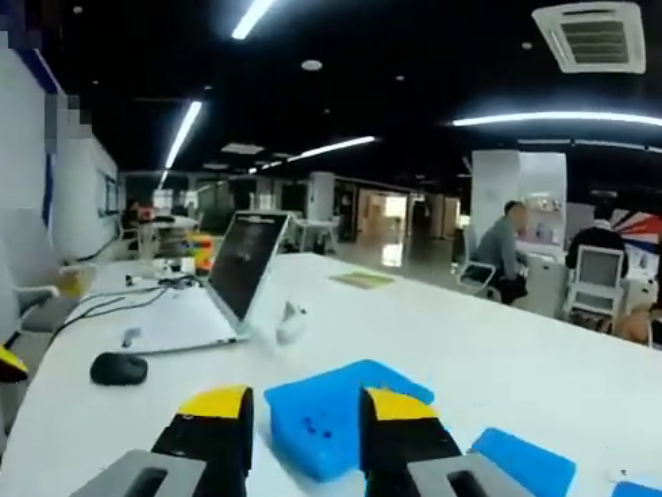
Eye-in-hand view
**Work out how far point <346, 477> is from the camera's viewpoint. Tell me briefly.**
21.7 cm from the camera.

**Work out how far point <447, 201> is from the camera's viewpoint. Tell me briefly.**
456.6 cm from the camera.

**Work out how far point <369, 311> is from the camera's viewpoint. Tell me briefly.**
73.8 cm from the camera.

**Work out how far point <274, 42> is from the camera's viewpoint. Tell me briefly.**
219.7 cm from the camera.

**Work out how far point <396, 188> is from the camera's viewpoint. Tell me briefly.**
484.2 cm from the camera.

